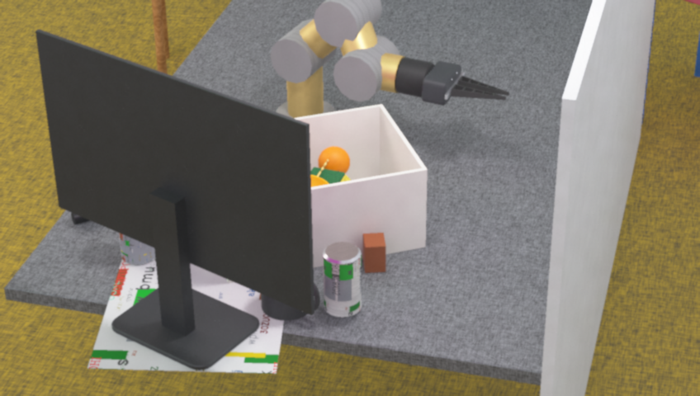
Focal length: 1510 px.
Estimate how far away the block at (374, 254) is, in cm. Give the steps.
Real size ≈ 7.1 cm
Edge pixels: (374, 233), (374, 271)
Size in the image = 271 - 233 = 38 px
Depth = focal length · real size / size in the image = 1510 · 7.1 / 38 = 282.1 cm
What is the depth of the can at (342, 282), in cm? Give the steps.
Real size ≈ 13.3 cm
Edge pixels: (342, 242), (342, 317)
Size in the image = 317 - 242 = 75 px
Depth = focal length · real size / size in the image = 1510 · 13.3 / 75 = 267.8 cm
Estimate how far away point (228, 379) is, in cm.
348.1
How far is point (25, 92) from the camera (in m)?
4.674
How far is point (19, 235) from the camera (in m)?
3.997
